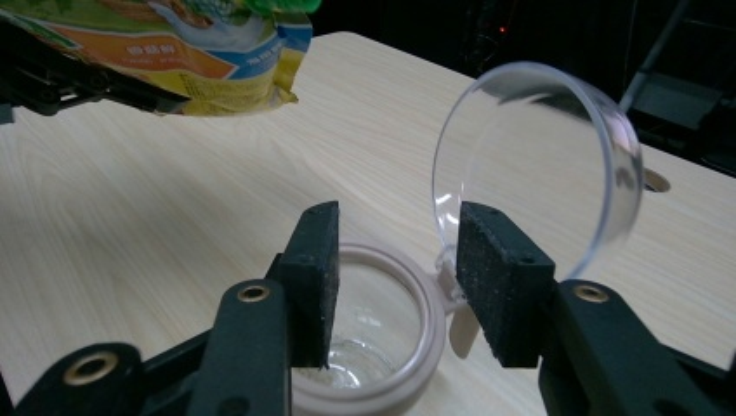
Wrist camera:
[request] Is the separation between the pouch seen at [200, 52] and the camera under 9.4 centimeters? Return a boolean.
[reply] false
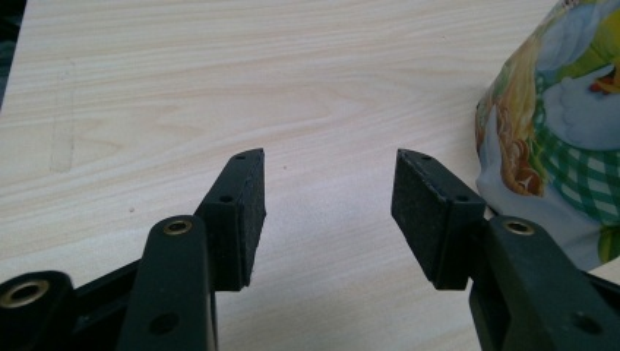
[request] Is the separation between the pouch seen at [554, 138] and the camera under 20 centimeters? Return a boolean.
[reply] true
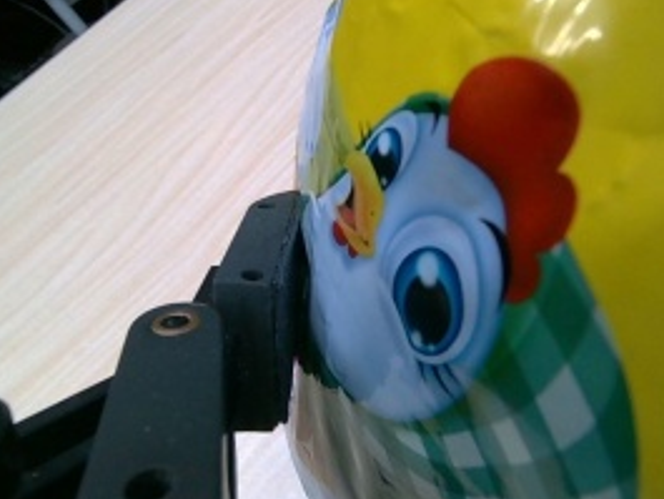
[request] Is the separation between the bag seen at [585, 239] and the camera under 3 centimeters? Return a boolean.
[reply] false
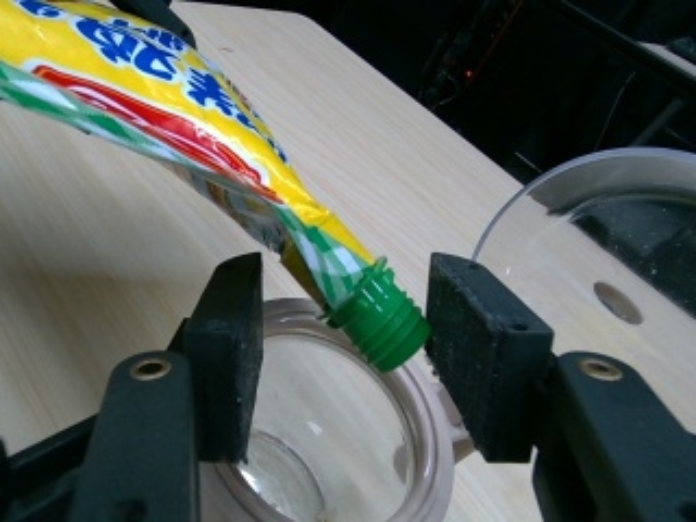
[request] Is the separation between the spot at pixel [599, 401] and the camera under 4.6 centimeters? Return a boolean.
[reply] false
